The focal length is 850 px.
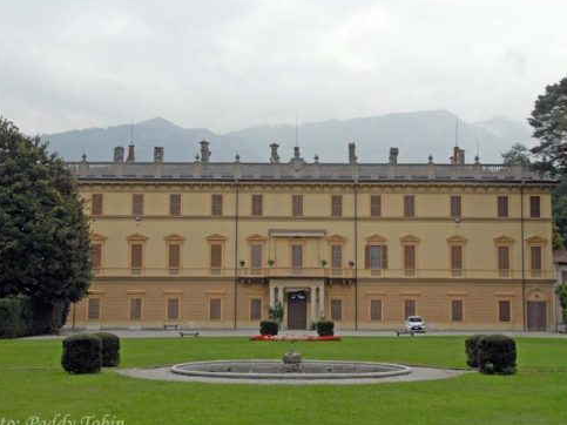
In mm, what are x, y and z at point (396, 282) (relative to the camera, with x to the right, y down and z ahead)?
(7418, 4599, 55702)

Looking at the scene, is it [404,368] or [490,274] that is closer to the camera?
[404,368]

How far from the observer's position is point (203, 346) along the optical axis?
31.3 metres

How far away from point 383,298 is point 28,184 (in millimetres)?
24791

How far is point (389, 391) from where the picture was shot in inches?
636

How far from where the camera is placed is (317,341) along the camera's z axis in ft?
117

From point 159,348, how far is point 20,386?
44.5 feet

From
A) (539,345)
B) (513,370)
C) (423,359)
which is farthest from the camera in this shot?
(539,345)

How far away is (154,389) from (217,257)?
39605 millimetres

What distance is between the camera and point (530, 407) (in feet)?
46.3

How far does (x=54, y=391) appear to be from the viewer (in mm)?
15969

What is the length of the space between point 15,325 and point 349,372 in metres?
23.0

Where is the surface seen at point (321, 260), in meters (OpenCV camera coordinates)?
(2.46, 3.12, 55.61)

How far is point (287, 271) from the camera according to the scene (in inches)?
2167

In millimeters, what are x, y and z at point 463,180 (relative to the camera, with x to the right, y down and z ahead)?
(11775, -2117, 55348)

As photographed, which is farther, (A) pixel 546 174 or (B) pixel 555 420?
(A) pixel 546 174

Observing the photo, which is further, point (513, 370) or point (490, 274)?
point (490, 274)

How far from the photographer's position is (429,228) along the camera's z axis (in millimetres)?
55697

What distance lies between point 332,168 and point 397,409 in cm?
4360

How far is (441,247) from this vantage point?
55.6m

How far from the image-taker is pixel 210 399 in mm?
14789

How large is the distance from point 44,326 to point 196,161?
672 inches

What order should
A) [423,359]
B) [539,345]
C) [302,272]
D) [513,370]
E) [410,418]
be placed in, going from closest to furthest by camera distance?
1. [410,418]
2. [513,370]
3. [423,359]
4. [539,345]
5. [302,272]
